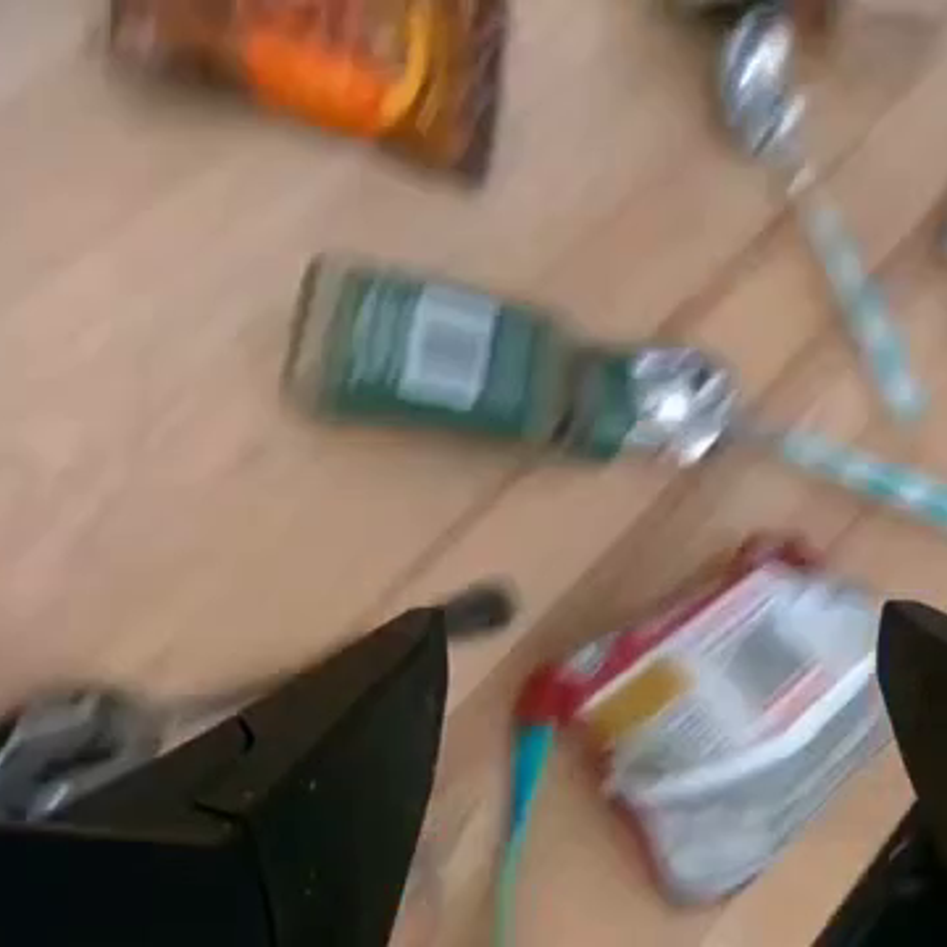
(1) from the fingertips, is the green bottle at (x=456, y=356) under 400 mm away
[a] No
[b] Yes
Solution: [b] Yes
